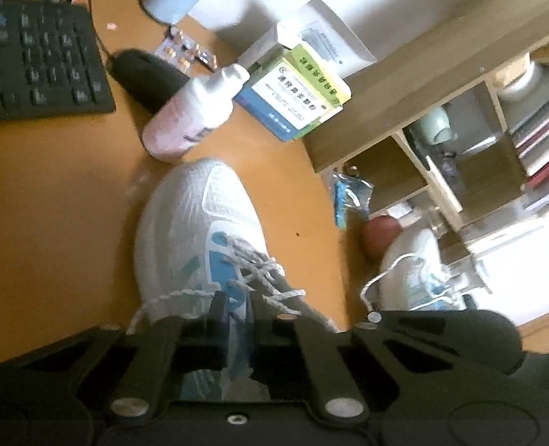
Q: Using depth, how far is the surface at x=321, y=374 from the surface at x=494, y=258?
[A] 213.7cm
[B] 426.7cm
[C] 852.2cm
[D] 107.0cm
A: [D] 107.0cm
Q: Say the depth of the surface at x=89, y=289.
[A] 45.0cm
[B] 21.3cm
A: [B] 21.3cm
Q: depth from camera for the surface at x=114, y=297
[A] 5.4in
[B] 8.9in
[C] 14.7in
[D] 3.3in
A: [B] 8.9in
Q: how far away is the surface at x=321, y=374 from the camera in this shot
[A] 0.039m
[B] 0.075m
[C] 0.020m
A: [B] 0.075m
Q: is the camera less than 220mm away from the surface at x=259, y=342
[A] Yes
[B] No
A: [A] Yes
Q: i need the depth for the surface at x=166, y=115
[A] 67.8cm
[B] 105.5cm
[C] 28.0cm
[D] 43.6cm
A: [C] 28.0cm
